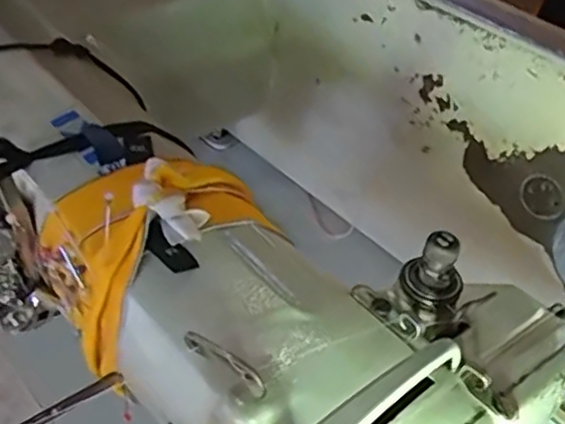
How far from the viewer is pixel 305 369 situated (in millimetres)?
223

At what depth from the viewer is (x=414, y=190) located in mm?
413

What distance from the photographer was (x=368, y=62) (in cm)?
40.6

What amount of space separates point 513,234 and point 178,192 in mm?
202

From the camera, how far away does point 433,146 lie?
38.9 centimetres

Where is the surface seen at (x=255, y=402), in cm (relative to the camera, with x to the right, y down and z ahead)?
(-0.9, 6.2, 21.6)

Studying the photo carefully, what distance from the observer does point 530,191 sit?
35.2cm

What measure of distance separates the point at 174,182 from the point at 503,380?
145 mm

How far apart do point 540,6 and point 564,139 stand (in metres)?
0.64

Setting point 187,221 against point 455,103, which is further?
point 455,103

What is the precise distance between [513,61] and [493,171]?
0.206 ft

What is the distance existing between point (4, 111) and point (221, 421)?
0.630 ft

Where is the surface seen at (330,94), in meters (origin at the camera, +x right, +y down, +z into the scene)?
(0.032, -0.078, 0.443)

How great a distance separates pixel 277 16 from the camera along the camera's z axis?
0.45 metres

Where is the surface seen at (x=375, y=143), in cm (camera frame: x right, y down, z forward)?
(5.9, -4.3, 42.1)

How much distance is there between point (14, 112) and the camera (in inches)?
12.70

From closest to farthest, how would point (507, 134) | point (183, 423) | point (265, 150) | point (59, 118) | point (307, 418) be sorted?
1. point (307, 418)
2. point (183, 423)
3. point (59, 118)
4. point (507, 134)
5. point (265, 150)

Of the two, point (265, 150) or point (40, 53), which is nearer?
point (40, 53)

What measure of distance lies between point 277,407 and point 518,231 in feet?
0.69

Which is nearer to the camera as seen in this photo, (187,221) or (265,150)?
(187,221)

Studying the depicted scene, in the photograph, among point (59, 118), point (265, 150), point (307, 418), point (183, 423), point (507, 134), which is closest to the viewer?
point (307, 418)

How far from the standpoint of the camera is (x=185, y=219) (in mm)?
264

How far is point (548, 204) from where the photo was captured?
34.7 cm
